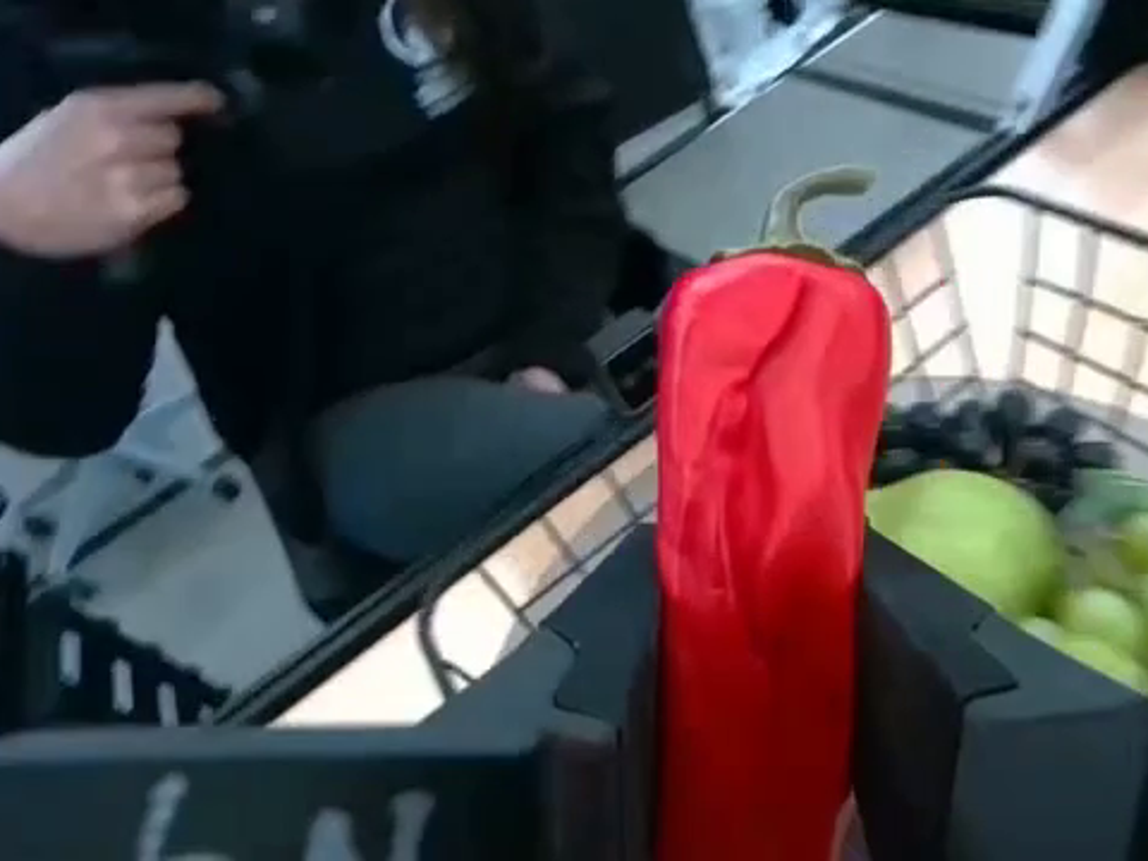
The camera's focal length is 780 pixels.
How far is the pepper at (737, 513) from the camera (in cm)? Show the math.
True span ≈ 2.2 cm
Endpoints: (658, 513), (863, 514)
Span in the image = √((863 − 658)² + (514 − 513)²) = 205 px
Depth = focal length × true span ÷ span in the image = 780 × 2.2 ÷ 205 = 8.4 cm
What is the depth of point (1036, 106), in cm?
53.4
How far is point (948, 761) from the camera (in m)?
0.066
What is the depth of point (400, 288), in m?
0.595
